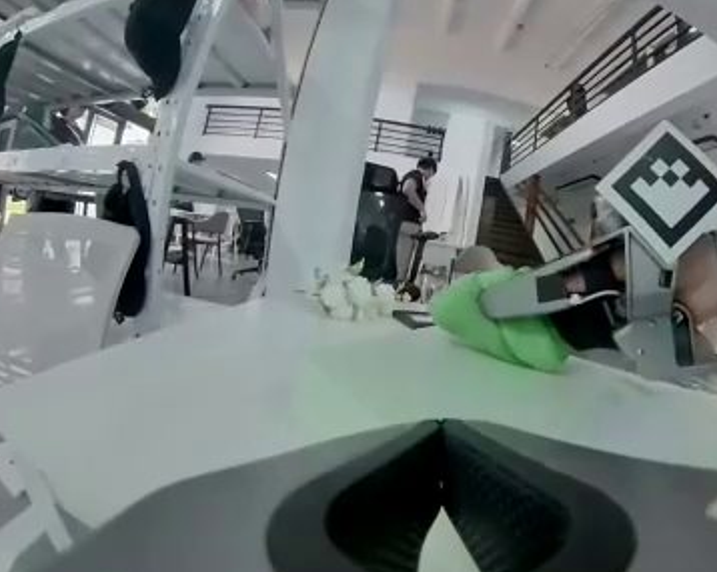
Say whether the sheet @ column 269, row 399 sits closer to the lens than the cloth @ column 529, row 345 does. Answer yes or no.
No
